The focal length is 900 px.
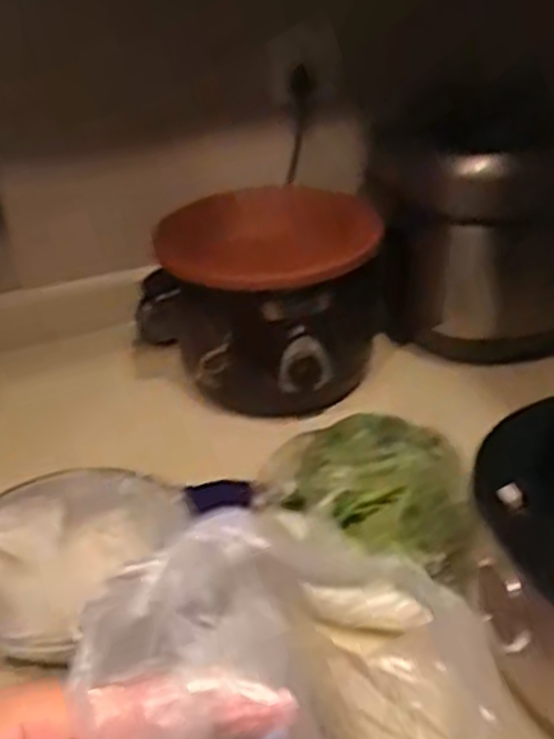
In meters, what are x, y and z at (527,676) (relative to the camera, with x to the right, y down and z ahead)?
(0.166, 0.203, 0.584)

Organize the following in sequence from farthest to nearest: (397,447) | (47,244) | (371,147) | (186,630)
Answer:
(47,244) → (371,147) → (397,447) → (186,630)

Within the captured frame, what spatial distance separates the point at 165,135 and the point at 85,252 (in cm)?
30.4

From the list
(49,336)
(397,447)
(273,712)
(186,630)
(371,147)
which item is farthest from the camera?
(49,336)

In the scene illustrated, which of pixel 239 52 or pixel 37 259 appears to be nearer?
pixel 239 52

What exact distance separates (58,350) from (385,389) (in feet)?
1.357

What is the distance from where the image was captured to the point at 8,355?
1.111 m

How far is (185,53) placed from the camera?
129.2cm

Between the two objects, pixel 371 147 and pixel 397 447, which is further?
pixel 371 147

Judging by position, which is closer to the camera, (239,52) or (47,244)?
(239,52)

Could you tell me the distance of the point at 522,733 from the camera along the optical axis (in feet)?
1.945

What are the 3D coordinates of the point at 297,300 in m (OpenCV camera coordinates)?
(0.020, -0.065, 0.857)

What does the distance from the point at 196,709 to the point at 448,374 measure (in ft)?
2.823

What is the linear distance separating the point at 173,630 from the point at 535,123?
79.4cm

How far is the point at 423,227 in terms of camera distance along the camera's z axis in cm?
95.8

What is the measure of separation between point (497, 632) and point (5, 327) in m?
0.763

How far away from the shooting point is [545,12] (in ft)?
2.681

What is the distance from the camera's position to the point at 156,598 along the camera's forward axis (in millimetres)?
226

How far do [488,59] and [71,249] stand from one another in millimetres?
995

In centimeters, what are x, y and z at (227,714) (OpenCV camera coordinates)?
(-1.1, 8.0, 20.6)

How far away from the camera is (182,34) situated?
4.010 ft

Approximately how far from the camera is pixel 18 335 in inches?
44.62

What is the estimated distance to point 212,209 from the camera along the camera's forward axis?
960mm
